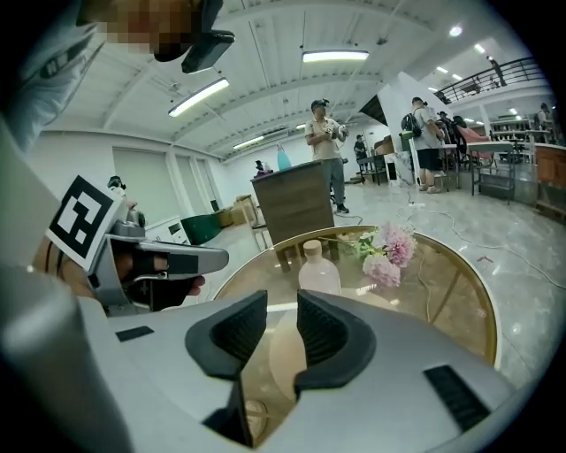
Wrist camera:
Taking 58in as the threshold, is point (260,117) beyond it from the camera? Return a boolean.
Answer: true
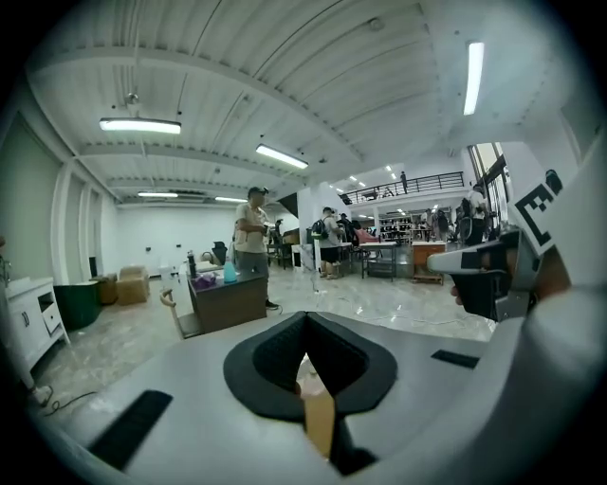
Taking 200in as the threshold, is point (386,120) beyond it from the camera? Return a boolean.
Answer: false
